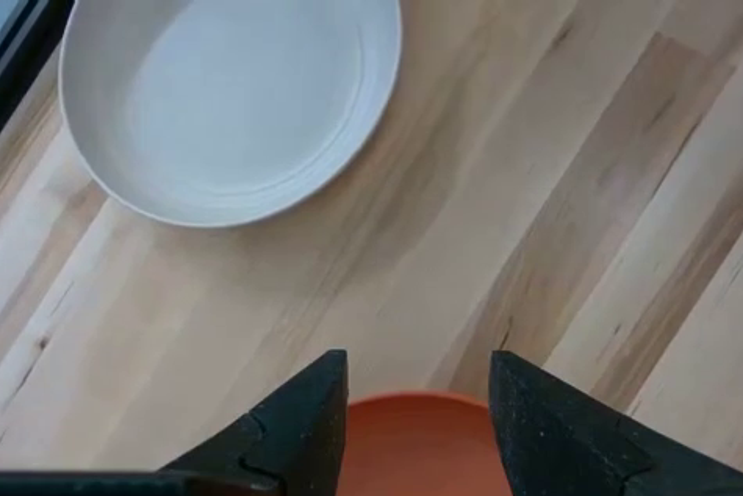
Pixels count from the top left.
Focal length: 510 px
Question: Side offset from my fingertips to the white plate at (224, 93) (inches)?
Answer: 4.1 to the left

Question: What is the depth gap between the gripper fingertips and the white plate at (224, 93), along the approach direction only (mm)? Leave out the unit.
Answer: 227

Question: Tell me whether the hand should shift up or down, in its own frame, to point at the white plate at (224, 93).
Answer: up

